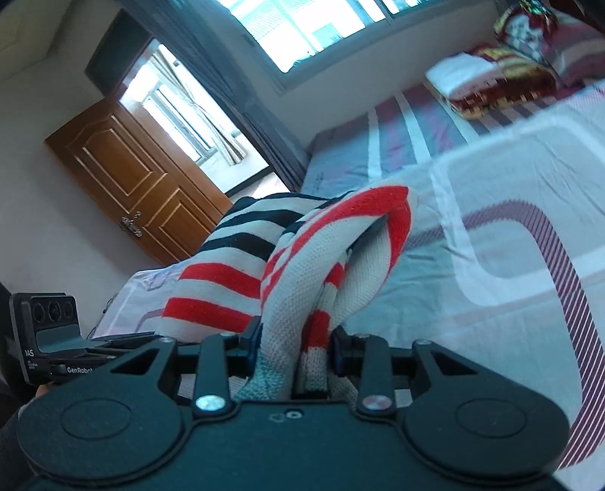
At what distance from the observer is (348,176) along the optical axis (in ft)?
3.700

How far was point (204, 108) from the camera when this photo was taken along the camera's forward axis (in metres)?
3.247

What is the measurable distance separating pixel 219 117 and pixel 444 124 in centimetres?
323.2

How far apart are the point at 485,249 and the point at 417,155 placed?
2.746 feet

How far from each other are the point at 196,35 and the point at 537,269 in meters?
2.005

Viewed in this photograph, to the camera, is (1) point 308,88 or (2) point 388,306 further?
(1) point 308,88

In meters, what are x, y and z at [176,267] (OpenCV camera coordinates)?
(-0.340, 0.027, 0.732)

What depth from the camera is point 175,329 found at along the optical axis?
6.69 inches

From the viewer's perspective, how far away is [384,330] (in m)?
0.243

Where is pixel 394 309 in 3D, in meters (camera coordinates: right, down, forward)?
(0.091, 0.049, 0.253)

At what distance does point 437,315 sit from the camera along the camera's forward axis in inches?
8.62

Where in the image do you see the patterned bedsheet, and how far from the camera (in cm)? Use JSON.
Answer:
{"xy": [491, 227], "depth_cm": 23.7}

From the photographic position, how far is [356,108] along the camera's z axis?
1601 millimetres

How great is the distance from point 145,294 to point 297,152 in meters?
1.430

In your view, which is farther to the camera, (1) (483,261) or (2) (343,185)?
(2) (343,185)

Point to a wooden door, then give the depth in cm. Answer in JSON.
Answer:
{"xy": [132, 181], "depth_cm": 185.5}

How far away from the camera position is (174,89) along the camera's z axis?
3.026 m

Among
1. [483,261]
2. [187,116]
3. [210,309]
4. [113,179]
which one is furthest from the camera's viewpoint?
[187,116]

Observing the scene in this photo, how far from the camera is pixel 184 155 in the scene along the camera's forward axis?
2.349 metres
